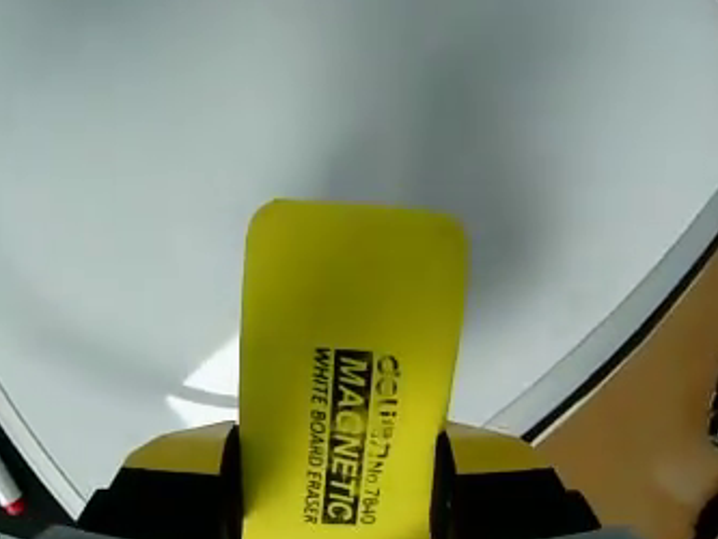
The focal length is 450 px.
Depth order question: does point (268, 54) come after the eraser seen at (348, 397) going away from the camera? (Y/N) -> Y.
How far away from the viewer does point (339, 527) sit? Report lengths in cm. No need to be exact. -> 10cm.
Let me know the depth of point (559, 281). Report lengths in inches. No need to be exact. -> 7in.
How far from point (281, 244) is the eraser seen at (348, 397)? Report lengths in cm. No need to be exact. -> 4cm.
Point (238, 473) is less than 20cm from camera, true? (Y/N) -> Y.
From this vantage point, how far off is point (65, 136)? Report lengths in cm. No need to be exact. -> 16cm.
